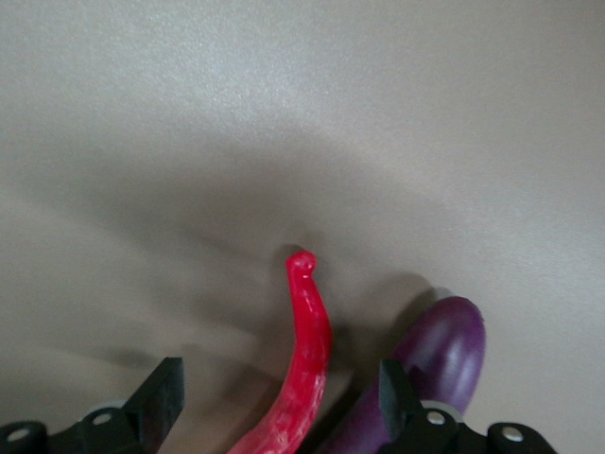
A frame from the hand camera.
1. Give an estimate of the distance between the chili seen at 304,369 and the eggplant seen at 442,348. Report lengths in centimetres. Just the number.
5.8
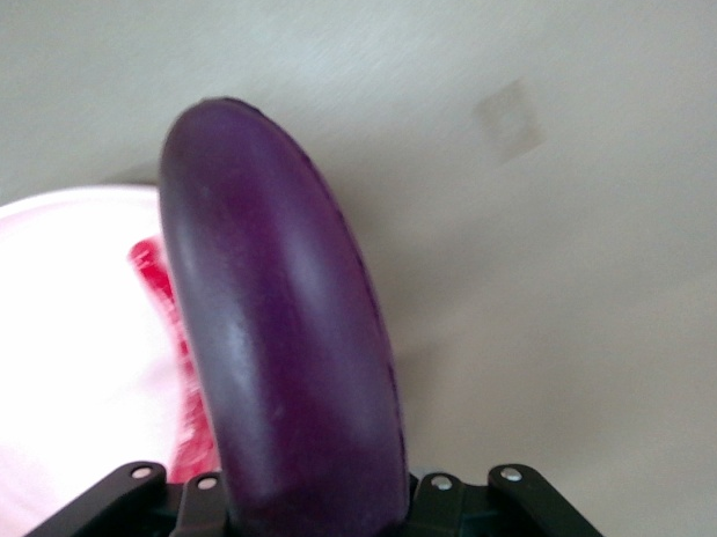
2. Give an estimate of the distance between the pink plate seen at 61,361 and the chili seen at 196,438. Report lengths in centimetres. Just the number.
6.8
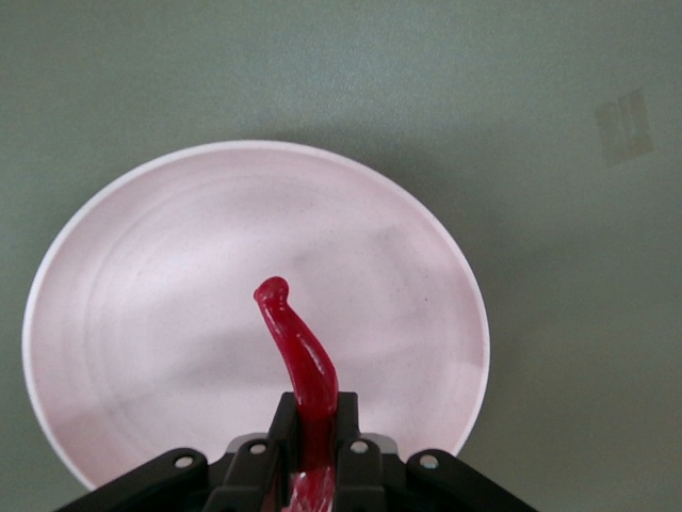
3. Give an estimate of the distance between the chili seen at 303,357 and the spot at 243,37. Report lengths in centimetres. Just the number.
13.2
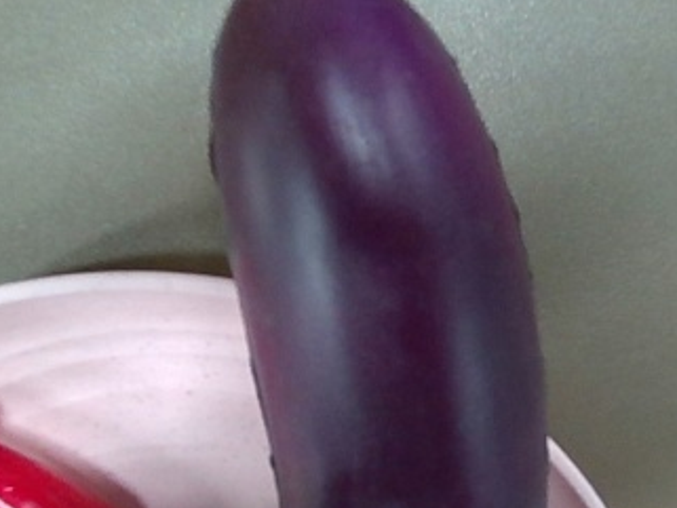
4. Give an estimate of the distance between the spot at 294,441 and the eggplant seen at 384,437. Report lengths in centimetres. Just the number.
1.4
